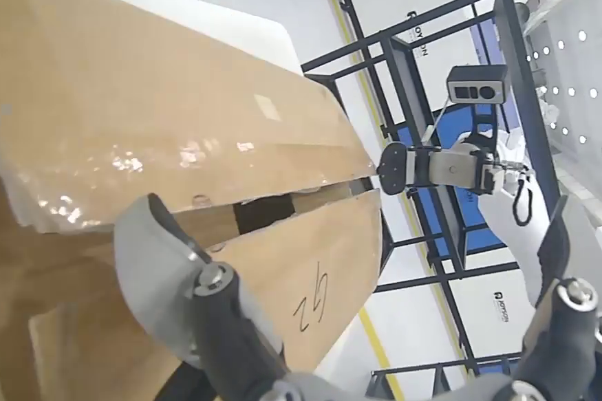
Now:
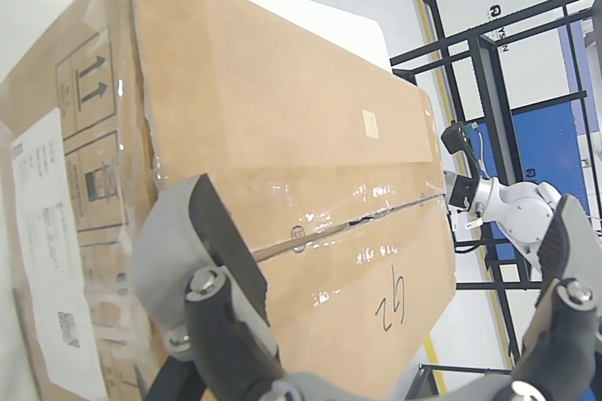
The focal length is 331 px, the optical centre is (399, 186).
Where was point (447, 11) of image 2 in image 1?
[367, 18]
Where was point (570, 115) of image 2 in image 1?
hidden
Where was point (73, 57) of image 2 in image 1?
out of view
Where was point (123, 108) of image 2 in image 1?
out of view
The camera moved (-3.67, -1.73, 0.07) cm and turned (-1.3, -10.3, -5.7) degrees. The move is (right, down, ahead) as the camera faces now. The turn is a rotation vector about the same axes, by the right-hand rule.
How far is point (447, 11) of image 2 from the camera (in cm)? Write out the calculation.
Match in image 1: (367, 18)
Lens distortion: small
With the camera's turn undone = (367, 18) rotated by (1.3, 10.3, 5.7) degrees = (444, 8)
Disparity in x = 444 − 447 = -3 px, too small to triangulate
Depth by eye ≈ 278.1 cm
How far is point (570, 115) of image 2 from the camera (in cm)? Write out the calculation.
Match in image 1: hidden, so can't triangulate
Depth by eye ≈ 265.2 cm
